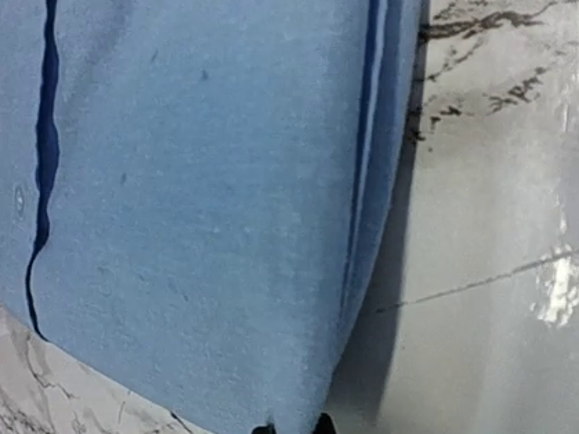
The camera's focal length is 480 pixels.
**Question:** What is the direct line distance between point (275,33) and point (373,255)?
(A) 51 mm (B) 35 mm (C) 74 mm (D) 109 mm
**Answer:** A

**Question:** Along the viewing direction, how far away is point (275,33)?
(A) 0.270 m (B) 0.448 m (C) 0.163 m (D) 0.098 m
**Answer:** D

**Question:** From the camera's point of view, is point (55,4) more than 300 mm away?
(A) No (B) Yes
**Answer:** A

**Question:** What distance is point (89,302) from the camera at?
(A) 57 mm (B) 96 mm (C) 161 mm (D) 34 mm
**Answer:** C

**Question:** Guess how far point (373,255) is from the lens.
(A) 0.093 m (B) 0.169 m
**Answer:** A

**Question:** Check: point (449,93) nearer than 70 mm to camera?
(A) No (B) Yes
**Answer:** A

